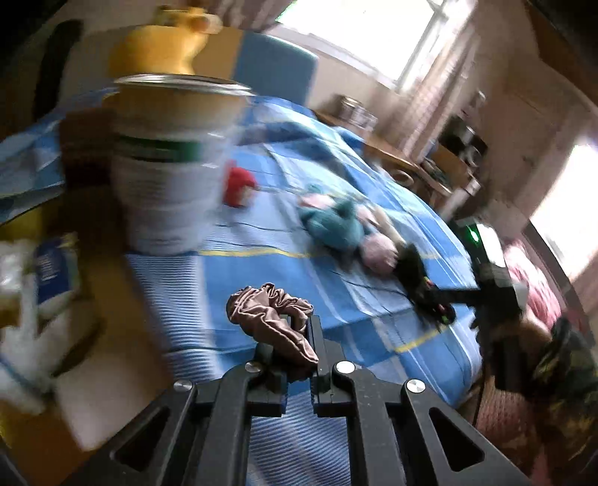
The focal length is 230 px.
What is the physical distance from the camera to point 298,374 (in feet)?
0.281

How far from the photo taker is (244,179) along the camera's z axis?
0.302 m

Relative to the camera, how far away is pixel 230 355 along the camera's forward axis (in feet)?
0.550

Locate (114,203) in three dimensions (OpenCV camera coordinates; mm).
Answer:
(-188, -59, 176)

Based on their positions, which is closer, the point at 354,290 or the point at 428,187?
the point at 354,290

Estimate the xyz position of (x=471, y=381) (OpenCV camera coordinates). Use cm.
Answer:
(27.4, 18.9, 24.4)

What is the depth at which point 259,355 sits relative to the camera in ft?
0.288

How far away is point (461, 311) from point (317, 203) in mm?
343

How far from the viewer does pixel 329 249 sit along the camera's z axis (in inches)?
12.66

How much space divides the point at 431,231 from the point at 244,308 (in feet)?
2.050

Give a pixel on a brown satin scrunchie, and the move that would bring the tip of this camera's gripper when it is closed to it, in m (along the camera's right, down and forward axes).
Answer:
(269, 317), offset (-0.011, -0.012, -0.040)

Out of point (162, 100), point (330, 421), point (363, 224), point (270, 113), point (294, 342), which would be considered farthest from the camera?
point (270, 113)

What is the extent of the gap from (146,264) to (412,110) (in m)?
1.808

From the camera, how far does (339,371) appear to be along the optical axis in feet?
0.242

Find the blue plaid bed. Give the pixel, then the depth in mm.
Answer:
(262,239), 285 mm

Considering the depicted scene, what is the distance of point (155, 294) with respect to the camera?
173mm

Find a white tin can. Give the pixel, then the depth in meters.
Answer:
(172, 164), 0.149 meters

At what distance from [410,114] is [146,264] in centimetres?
180.1

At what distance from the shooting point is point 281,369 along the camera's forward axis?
8.1 centimetres

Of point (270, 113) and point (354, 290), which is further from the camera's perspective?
point (270, 113)
